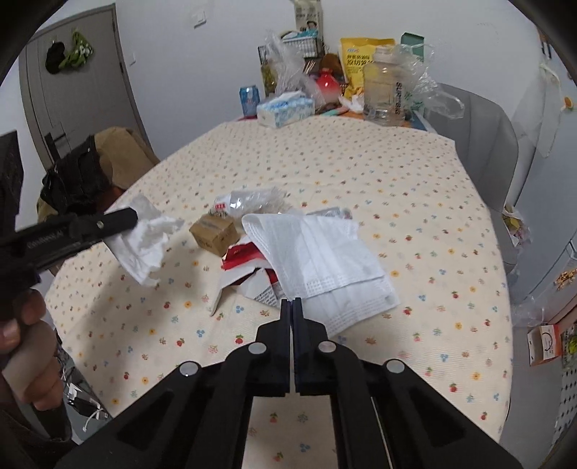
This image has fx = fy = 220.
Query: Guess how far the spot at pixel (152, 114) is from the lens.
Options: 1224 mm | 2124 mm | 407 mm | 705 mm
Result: 1224 mm
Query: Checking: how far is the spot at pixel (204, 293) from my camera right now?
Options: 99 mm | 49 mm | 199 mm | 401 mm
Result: 199 mm
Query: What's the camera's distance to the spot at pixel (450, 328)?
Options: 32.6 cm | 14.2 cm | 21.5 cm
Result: 14.2 cm
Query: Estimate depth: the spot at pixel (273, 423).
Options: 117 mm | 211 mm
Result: 117 mm
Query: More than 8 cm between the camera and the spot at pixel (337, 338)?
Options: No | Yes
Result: Yes
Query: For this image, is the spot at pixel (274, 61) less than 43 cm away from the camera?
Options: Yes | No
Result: No
